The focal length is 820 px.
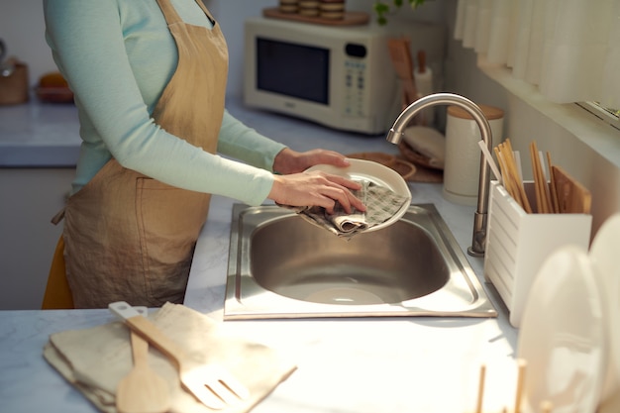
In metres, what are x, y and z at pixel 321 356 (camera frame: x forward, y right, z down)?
(1.08, 0.02, 0.20)

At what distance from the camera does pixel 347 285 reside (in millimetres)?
1655

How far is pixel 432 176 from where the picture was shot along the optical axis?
1.87 metres

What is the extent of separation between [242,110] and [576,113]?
1307mm

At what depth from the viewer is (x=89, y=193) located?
1.42 meters

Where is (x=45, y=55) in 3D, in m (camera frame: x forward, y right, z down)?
(2.68, -0.87, -0.49)

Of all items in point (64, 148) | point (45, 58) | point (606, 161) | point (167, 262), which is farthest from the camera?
point (45, 58)

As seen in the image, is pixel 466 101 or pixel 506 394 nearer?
pixel 506 394

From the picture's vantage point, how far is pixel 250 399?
0.96 m

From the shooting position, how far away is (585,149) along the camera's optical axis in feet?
4.20

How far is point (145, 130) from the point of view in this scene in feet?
4.03

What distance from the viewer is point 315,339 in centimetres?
112

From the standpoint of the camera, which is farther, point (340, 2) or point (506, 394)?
point (340, 2)

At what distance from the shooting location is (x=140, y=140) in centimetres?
122

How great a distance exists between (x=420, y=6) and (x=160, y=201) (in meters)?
1.36

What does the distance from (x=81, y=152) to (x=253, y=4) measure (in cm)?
135

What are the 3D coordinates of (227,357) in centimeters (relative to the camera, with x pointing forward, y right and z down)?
(104, -11, 19)

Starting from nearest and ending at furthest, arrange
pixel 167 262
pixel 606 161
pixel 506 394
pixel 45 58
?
pixel 506 394, pixel 606 161, pixel 167 262, pixel 45 58

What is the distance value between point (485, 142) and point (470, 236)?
0.24m

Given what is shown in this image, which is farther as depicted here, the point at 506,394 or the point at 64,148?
the point at 64,148

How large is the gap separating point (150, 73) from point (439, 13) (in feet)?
4.41

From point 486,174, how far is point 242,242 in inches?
17.9

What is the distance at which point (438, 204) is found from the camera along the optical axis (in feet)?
5.59
